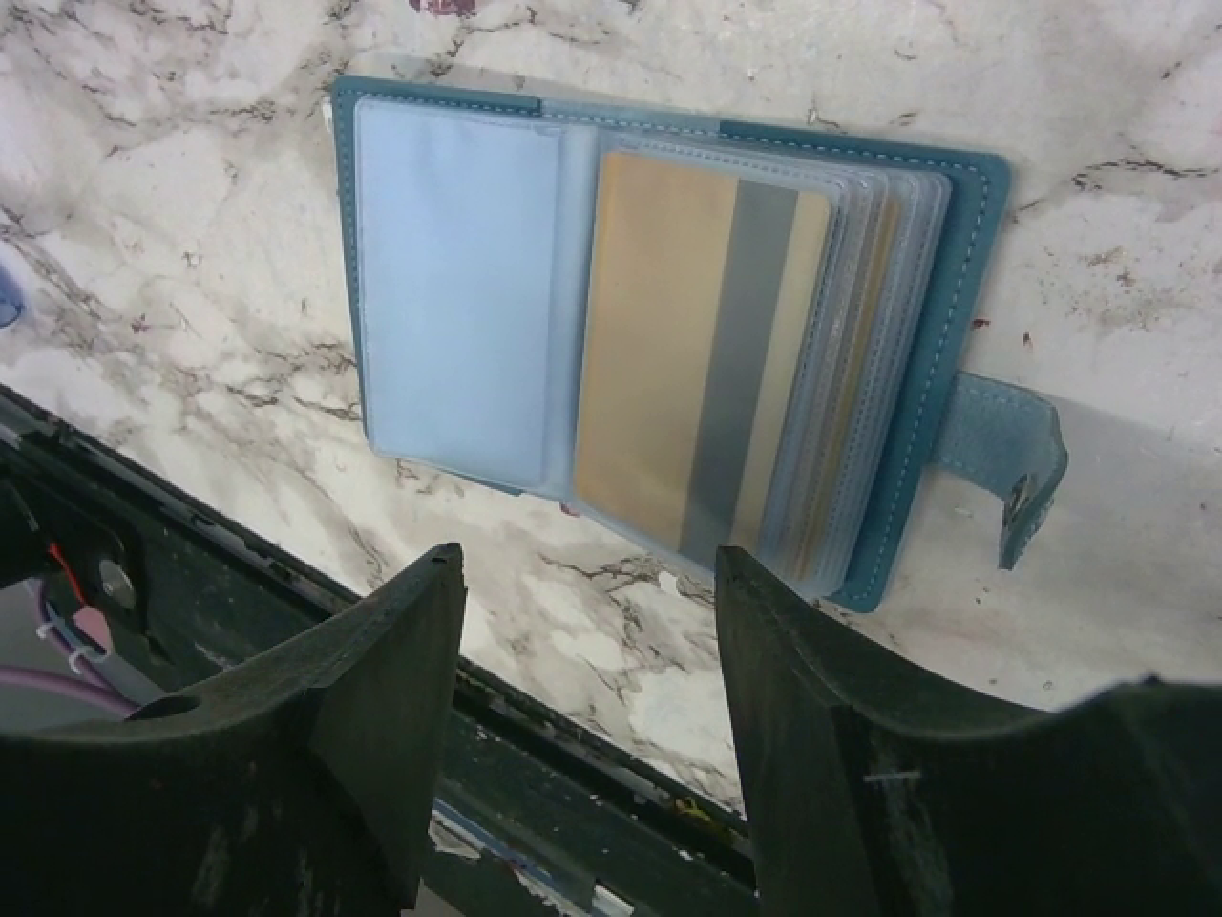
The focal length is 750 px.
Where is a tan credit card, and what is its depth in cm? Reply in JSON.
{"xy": [707, 256], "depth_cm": 14.9}
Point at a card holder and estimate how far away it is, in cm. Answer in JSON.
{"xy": [680, 325], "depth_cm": 15.8}
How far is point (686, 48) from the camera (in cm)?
15.6
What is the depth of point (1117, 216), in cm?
13.0
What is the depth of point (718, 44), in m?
0.153
